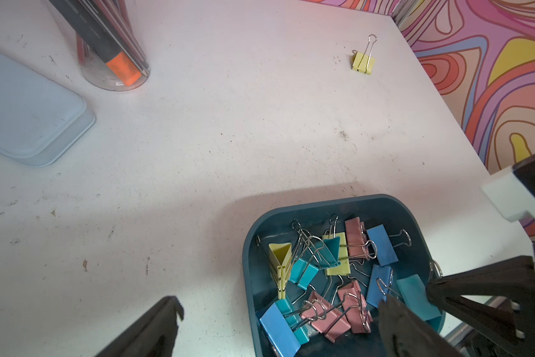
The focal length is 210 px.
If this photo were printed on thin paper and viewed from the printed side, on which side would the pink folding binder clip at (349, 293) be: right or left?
Right.
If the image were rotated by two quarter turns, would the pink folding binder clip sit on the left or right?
Left.
